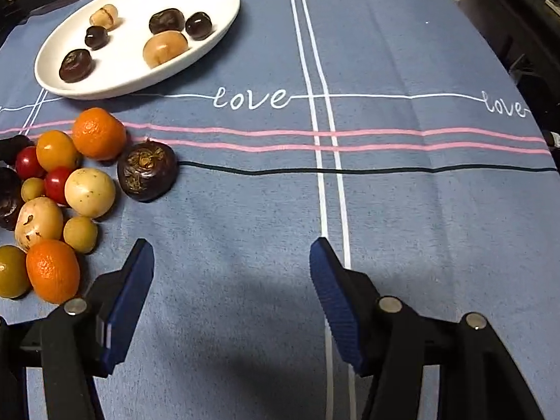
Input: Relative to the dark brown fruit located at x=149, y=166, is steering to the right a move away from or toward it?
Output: away from
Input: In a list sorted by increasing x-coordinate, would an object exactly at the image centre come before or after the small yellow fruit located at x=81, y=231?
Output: after
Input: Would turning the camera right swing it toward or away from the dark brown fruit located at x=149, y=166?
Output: away from
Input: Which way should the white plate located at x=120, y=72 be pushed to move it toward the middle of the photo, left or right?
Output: right
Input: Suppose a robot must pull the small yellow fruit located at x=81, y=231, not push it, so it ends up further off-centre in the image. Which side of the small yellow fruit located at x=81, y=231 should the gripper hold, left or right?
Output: left
